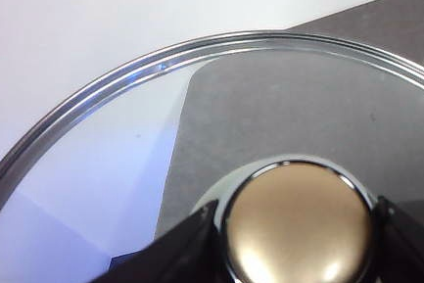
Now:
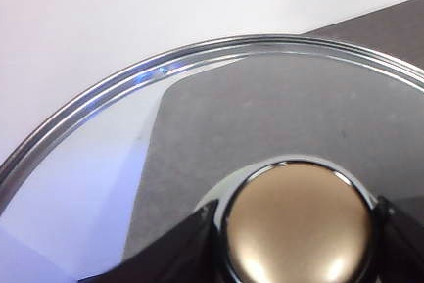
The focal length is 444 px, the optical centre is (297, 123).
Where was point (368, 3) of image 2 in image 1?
out of view
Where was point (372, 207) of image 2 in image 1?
on the gripper
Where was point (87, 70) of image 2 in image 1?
[120, 54]
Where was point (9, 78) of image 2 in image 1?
[45, 62]
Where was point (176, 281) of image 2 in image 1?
on the gripper
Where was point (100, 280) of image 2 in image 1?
on the gripper
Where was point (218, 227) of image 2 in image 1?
on the gripper
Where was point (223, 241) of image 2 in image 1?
on the gripper
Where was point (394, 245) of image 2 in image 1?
on the gripper
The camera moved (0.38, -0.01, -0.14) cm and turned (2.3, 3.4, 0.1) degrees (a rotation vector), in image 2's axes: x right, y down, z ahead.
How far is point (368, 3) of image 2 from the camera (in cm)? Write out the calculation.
Same point in image 1: out of view, so can't triangulate
Depth: about 81.6 cm
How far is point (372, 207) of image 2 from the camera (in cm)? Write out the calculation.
Same point in image 1: it moves with the camera, so can't triangulate
Depth: about 12.0 cm
